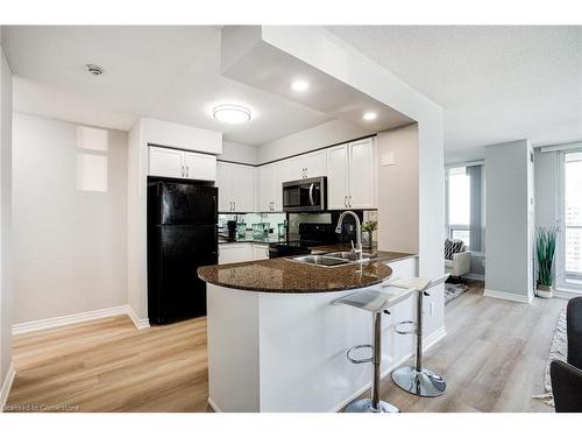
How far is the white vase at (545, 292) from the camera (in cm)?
440.2
